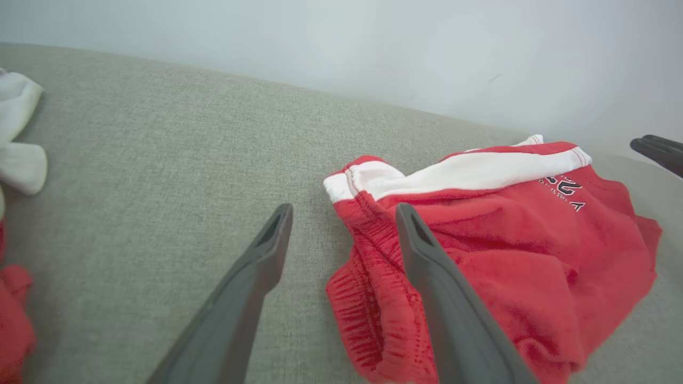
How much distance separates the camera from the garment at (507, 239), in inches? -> 5.5
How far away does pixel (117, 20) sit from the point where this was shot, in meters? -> 0.296
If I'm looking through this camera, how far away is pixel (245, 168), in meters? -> 0.151
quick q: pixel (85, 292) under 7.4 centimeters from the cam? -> No.
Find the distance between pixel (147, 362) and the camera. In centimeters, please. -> 9.0
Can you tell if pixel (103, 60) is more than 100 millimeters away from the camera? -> Yes.
